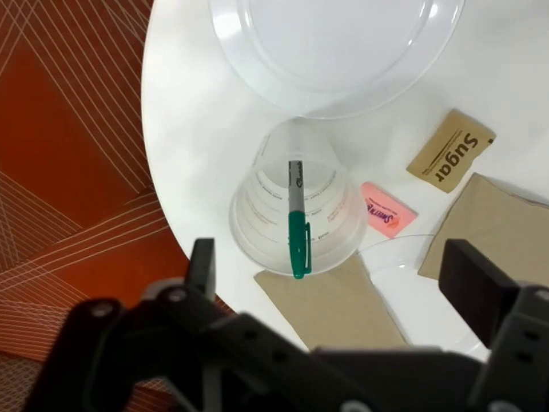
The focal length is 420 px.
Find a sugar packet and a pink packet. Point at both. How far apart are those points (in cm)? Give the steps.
Sugar packet: at (450, 150), depth ≈ 36.1 cm
Pink packet: at (388, 210), depth ≈ 40.0 cm
Offset across the image ≈ 6.6 cm
Depth offset = 40.0 - 36.1 = 3.9 cm
Straight-line distance = √(offset across the image² + depth offset²) = √(6.6² + 3.9²) = 7.7 cm
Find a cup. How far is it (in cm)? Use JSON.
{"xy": [254, 226], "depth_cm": 33.2}
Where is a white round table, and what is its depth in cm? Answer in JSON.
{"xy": [182, 143], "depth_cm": 39.3}
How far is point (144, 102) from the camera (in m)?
0.376
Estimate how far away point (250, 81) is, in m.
0.353
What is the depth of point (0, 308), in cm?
92.7
